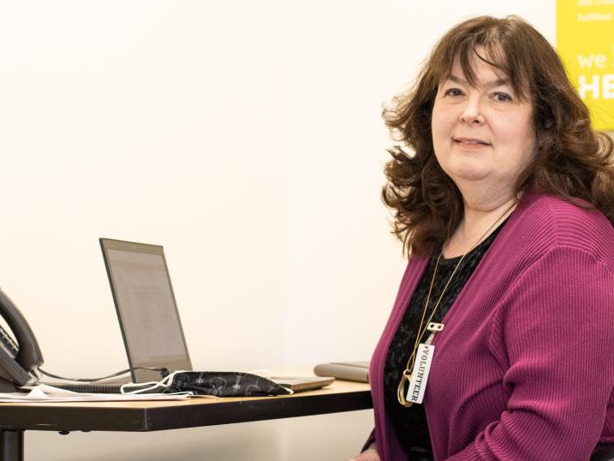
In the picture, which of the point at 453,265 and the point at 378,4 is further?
the point at 378,4

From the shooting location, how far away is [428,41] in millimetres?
3093

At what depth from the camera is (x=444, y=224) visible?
206cm

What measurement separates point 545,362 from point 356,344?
67.2 inches

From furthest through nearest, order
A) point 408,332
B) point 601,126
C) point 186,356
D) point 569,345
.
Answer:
1. point 601,126
2. point 186,356
3. point 408,332
4. point 569,345

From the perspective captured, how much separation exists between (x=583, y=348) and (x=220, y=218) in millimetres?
1654

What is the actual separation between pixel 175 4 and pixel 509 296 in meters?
1.63

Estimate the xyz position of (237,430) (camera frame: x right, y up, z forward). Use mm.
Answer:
(-220, -636, 3100)

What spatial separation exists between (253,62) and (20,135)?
42.3 inches

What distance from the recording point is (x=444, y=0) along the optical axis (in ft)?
10.1

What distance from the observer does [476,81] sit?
6.10ft

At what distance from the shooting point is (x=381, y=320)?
314 cm

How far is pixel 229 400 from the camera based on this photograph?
1633mm

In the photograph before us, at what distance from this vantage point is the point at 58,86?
2374 millimetres

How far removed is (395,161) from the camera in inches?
87.3

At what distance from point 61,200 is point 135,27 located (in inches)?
23.0

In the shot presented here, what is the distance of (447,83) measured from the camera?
193cm

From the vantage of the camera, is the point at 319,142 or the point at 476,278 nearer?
the point at 476,278

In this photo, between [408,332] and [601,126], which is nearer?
[408,332]

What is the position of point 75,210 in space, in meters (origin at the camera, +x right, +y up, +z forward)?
(-0.57, 0.05, 2.41)

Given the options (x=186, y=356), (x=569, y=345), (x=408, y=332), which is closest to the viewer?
(x=569, y=345)

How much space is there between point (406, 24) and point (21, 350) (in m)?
1.78

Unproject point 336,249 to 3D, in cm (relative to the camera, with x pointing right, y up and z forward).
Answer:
(10, -6, 323)
